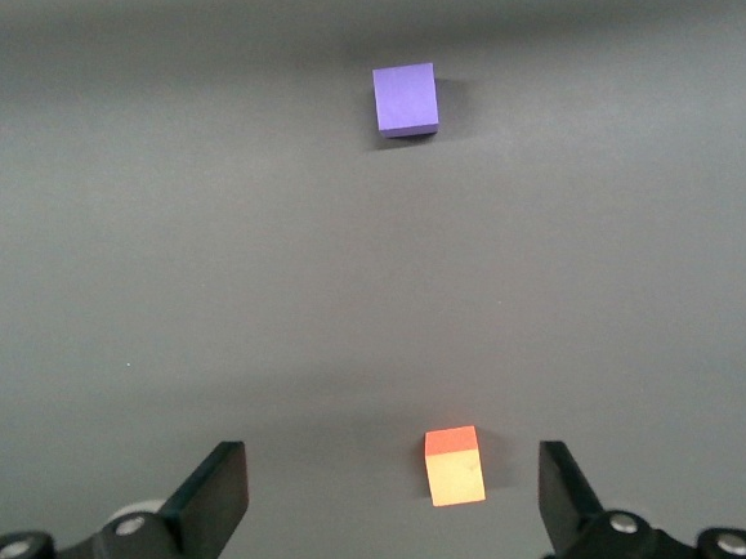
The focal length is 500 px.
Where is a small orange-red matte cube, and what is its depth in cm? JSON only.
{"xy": [455, 465], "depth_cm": 55.2}
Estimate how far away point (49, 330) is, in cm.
60.9
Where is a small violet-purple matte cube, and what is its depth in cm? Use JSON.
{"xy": [405, 99], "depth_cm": 50.3}
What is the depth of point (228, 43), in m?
0.551
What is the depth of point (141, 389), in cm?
61.6
